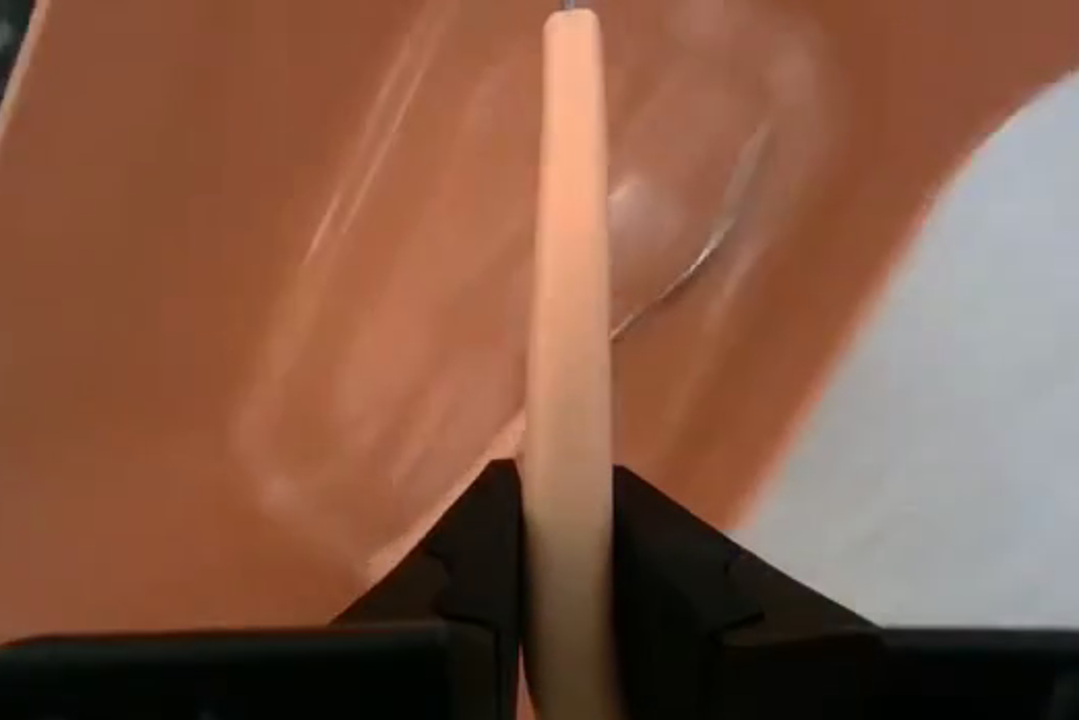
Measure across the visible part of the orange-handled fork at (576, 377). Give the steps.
Physical size ~ 1.3 cm
Edges: (527, 379), (610, 377)
Size in pixels = sqrt((610 - 527)**2 + (379 - 377)**2) = 83 px
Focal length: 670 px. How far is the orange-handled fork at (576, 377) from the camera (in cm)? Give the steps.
Distance = focal length * physical size / size in pixels = 670 * 1.3 / 83 = 10.5 cm
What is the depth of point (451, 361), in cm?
25.9
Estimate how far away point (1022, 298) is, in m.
0.217
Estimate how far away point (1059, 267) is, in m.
0.214
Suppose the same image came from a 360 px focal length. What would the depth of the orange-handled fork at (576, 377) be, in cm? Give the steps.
Distance = focal length * physical size / size in pixels = 360 * 1.3 / 83 = 5.6 cm
